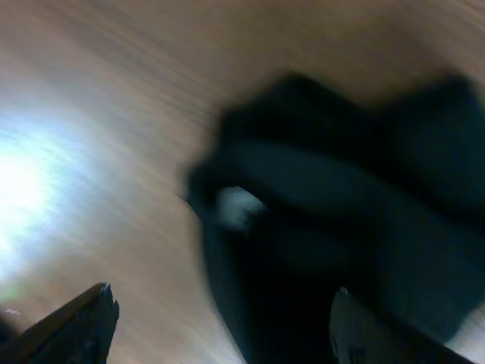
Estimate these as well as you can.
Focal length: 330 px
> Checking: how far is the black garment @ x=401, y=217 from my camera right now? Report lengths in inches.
The black garment sits about 9.5 inches away.
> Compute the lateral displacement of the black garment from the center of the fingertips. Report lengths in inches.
5.2 inches to the right.
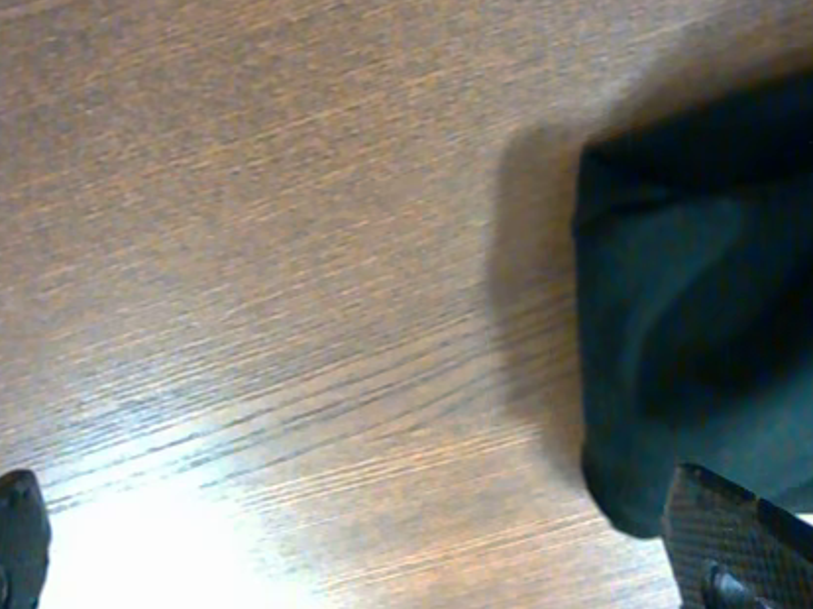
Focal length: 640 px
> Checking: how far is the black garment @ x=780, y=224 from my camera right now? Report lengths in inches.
The black garment sits about 7.7 inches away.
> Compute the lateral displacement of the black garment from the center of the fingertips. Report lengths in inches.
5.1 inches to the right.
